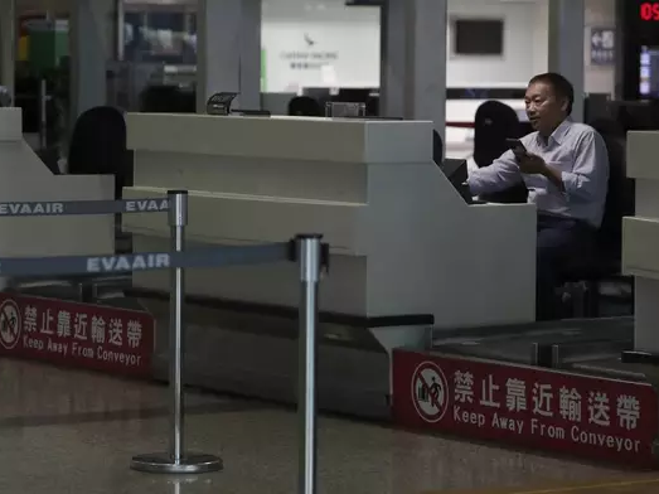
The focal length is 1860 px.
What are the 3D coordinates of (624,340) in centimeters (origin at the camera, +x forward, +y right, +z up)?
(780, 123, -39)

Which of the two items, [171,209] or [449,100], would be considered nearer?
[171,209]

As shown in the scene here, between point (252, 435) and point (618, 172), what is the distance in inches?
103

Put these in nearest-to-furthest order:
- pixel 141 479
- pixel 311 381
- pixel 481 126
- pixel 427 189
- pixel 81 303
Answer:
pixel 311 381
pixel 141 479
pixel 427 189
pixel 81 303
pixel 481 126

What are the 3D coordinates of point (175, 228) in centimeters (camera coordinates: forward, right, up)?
(668, -55, 7)

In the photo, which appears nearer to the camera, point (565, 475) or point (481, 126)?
point (565, 475)

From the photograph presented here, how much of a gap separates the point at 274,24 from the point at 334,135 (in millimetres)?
14635

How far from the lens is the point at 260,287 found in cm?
815

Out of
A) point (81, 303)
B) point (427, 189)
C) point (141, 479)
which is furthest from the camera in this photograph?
point (81, 303)

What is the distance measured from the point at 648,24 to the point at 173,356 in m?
11.4

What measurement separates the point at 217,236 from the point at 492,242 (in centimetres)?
121

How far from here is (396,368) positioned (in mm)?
7471

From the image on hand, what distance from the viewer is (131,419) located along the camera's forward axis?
25.1 ft

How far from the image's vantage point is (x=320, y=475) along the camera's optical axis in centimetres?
646

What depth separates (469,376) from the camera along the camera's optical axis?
714cm

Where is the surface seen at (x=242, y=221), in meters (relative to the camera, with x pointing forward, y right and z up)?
(8.01, -0.37, 0.11)

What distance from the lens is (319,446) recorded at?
700cm

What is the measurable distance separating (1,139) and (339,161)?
110 inches

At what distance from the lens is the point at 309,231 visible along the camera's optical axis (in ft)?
25.1

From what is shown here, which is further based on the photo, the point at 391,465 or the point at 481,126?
the point at 481,126

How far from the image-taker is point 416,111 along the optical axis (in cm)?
1143

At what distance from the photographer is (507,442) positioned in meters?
7.07

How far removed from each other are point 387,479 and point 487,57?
1540 cm
